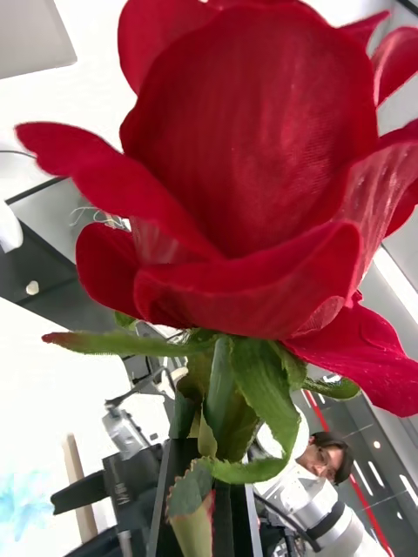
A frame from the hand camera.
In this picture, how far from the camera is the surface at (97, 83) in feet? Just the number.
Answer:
5.9
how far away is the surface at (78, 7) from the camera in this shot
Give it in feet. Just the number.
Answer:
4.9
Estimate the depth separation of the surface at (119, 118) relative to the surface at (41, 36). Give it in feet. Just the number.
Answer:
3.0
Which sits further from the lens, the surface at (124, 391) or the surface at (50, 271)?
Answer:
surface at (50, 271)
